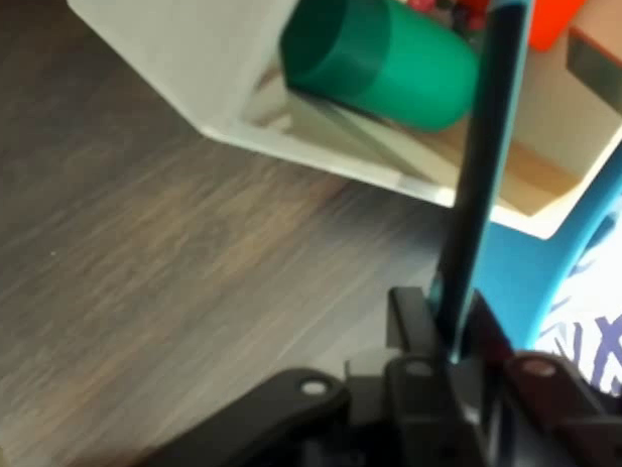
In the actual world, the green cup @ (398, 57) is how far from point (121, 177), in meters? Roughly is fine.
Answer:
about 0.08 meters
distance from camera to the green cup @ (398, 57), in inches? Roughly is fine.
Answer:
about 7 inches
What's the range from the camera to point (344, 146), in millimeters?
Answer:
about 148 millimeters
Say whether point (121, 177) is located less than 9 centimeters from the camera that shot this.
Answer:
no
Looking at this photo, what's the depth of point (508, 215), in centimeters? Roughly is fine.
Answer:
about 20 centimeters
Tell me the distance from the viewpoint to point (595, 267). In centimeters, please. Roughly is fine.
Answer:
about 24 centimeters
